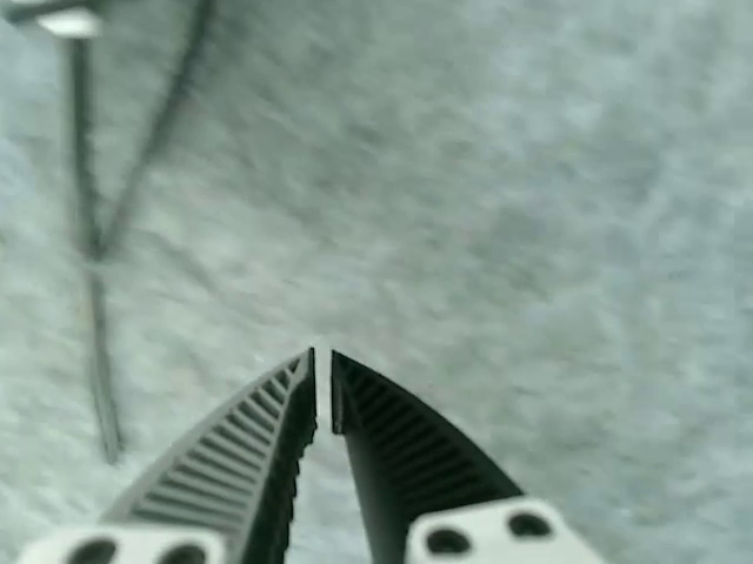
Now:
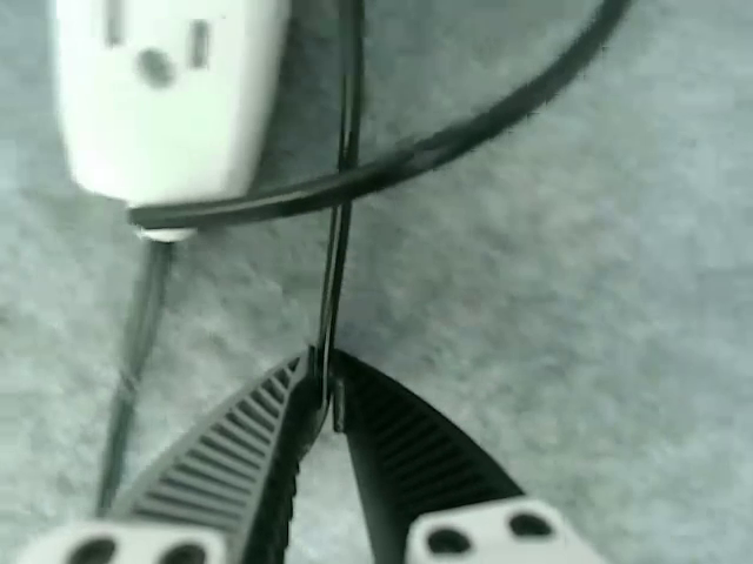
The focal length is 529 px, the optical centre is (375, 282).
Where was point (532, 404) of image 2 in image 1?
[410, 273]
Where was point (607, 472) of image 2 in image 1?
[485, 330]
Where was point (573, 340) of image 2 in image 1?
[431, 214]
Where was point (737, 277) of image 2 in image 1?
[550, 149]
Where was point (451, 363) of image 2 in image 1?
[339, 243]
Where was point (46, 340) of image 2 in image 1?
[31, 250]
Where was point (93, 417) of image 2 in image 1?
[72, 313]
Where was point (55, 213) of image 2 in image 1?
[29, 148]
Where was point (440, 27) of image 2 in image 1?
out of view
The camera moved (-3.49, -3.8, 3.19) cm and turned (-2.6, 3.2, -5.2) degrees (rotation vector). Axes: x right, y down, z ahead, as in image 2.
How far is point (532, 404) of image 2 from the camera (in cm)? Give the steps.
In image 1: (410, 273)
Lens distortion: small
With the camera's turn undone = (410, 273) rotated by (2.6, -3.2, 5.2) degrees = (382, 251)
Parallax in y = 251 - 404 = -153 px
Pixels from centre = 251 - 282 = -31 px
Depth = (focal length * move down - pixels from centre * move ahead) / parallax = (529 * (-3.8) - (-31) * 3.19) / (-153) = (-2010.2 - (-98.89)) / (-153) = -1911.31 / (-153) = 12.5 cm
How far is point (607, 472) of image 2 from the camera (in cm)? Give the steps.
In image 1: (485, 330)
Lens distortion: small
With the camera's turn undone = (485, 330) rotated by (2.6, -3.2, 5.2) degrees = (451, 314)
Parallax in y = 314 - 472 = -158 px
Pixels from centre = 314 - 282 = 32 px
Depth = (focal length * move down - pixels from centre * move ahead) / parallax = (529 * (-3.8) - 32 * 3.19) / (-158) = (-2010.2 - 102.08) / (-158) = -2112.28 / (-158) = 13.4 cm
